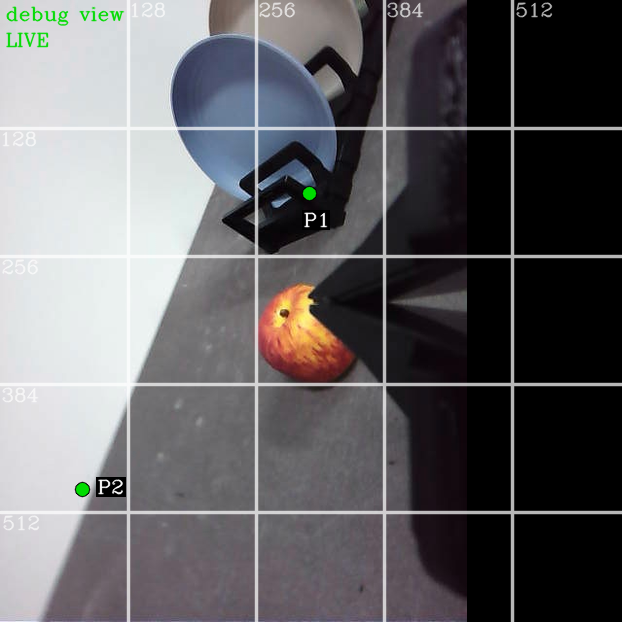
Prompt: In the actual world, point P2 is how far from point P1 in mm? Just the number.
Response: 553

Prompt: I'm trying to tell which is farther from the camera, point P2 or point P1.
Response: point P2

